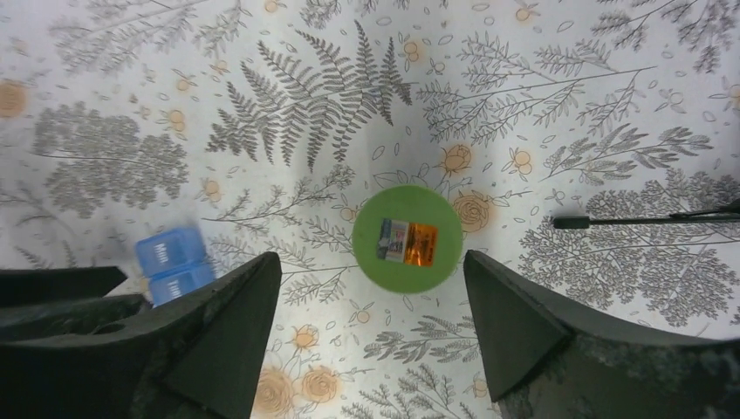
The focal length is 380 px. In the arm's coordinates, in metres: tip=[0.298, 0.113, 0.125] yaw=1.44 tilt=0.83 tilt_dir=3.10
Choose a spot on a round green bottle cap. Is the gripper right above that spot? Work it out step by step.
Round green bottle cap: pixel (407, 231)
Where the gripper would land: (377, 251)
Offset right in the picture ≈ 0.013 m
Offset up in the picture ≈ 0.010 m
Picture right, in the arm's axes = (cos(yaw), sin(yaw)) = (cos(1.44), sin(1.44)) = (0.130, 0.991)
Picture up, in the arm's axes = (-sin(yaw), cos(yaw)) = (-0.991, 0.130)
Move = offset right × picture right + offset up × picture up = 0.013 × (0.130, 0.991) + 0.010 × (-0.991, 0.130) = (-0.008, 0.014) m
Goal = tip + move = (0.298, 0.113) + (-0.008, 0.014) = (0.290, 0.127) m
Length of the move = √((-0.008)² + 0.014²) = 0.016 m
Lined up (within 0.02 m)? 0.016 < 0.02, so yes
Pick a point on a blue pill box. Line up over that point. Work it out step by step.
Blue pill box: pixel (170, 250)
Where the gripper would land: (377, 251)
Offset right in the picture ≈ -0.157 m
Offset up in the picture ≈ -0.013 m
Picture right, in the arm's axes = (cos(yaw), sin(yaw)) = (cos(1.44), sin(1.44)) = (0.130, 0.991)
Picture up, in the arm's axes = (-sin(yaw), cos(yaw)) = (-0.991, 0.130)
Move = offset right × picture right + offset up × picture up = -0.157 × (0.130, 0.991) + (-0.013) × (-0.991, 0.130) = (-0.008, -0.157) m
Goal = tip + move = (0.298, 0.113) + (-0.008, -0.157) = (0.290, -0.044) m
Length of the move = √((-0.008)² + (-0.157)²) = 0.157 m
Lined up already (within 0.02 m)? 0.157 ≥ 0.02, so no
